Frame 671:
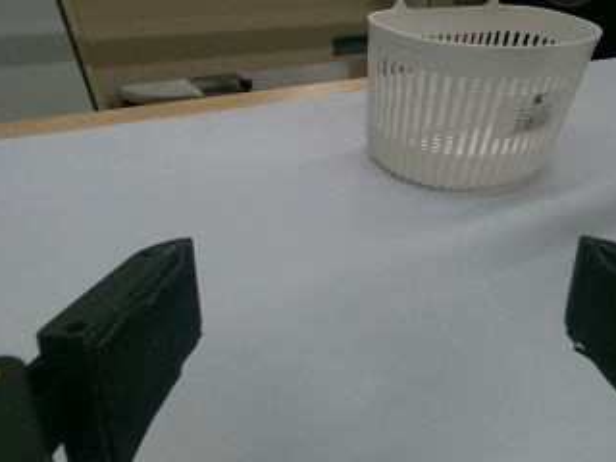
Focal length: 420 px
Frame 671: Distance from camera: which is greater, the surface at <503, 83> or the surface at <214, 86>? the surface at <214, 86>
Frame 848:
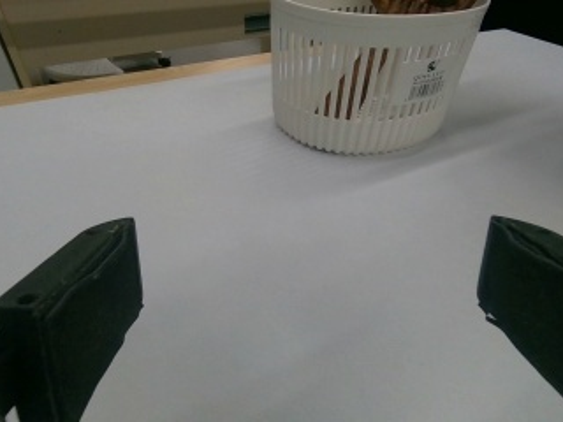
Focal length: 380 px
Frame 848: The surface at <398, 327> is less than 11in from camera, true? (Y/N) Y
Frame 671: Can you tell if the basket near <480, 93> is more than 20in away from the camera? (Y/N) N
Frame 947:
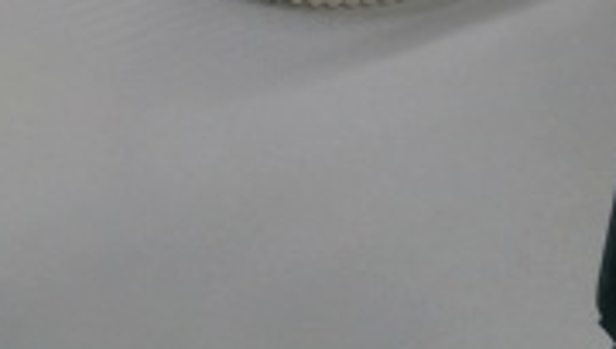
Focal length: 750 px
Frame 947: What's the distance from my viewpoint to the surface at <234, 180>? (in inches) approximately 8.6in
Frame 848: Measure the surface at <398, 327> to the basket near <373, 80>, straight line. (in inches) approximately 6.2in
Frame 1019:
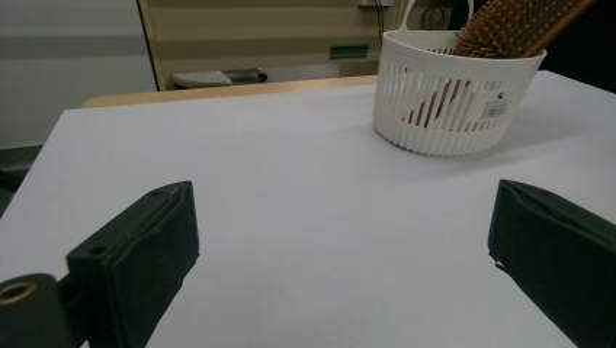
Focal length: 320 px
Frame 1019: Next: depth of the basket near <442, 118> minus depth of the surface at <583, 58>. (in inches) approximately -24.7in
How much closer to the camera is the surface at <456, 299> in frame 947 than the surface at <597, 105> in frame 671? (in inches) 8.9in
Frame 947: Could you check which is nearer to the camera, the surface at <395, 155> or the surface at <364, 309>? the surface at <364, 309>
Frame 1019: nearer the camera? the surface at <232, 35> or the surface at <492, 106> the surface at <492, 106>
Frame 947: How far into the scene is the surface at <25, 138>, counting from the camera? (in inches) approximately 8.6in
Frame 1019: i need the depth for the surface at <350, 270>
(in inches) approximately 8.0in
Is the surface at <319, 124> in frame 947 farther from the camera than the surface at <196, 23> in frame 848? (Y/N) N
